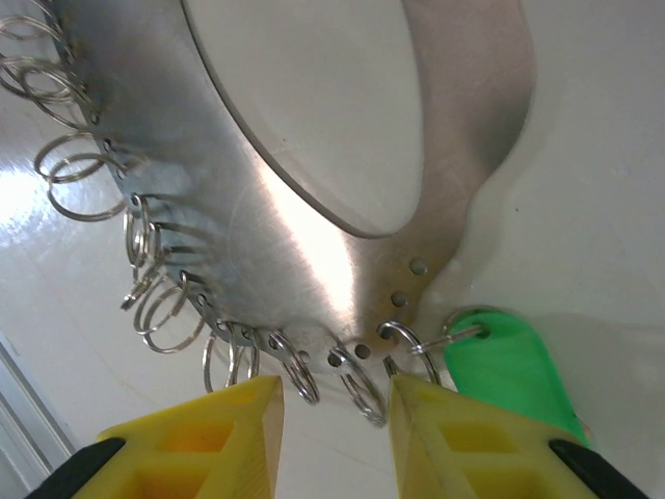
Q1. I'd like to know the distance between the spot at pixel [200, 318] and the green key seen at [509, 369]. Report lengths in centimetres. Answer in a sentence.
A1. The real-world distance between the spot at pixel [200, 318] and the green key seen at [509, 369] is approximately 9.3 cm.

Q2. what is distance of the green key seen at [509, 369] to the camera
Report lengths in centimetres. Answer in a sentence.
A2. From where the picture was taken, the green key seen at [509, 369] is about 9.2 cm away.

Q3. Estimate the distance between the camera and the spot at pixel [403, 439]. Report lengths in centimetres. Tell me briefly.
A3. The spot at pixel [403, 439] sits 7.7 cm from the camera.

